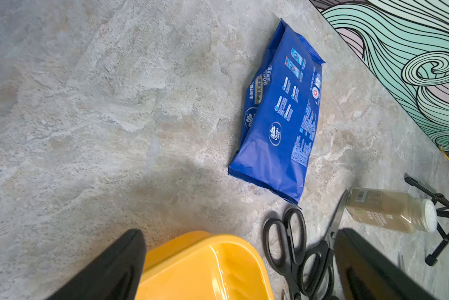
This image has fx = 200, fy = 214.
Prompt: How far off are the gripper fingertips from the blue wipes pack seen at (270, 161), in centimeters?
Response: My estimate: 15.4 centimetres.

Prompt: How does the arm need to move the fingertips, in the gripper frame, to reach the yellow plastic tray seen at (202, 266), in centimeters?
Response: Shift 3.7 centimetres left, 12.4 centimetres down and 5.9 centimetres forward.

